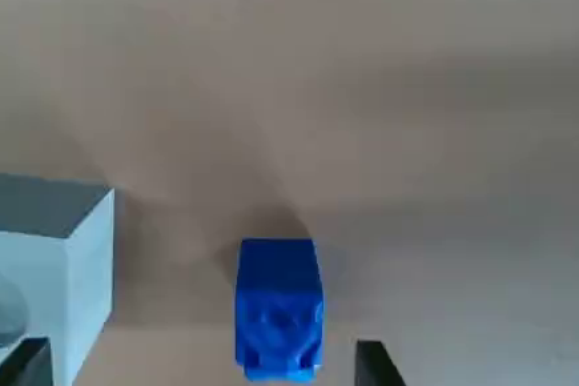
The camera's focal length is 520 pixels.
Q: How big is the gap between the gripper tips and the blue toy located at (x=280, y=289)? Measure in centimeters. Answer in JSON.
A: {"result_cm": 10.8}
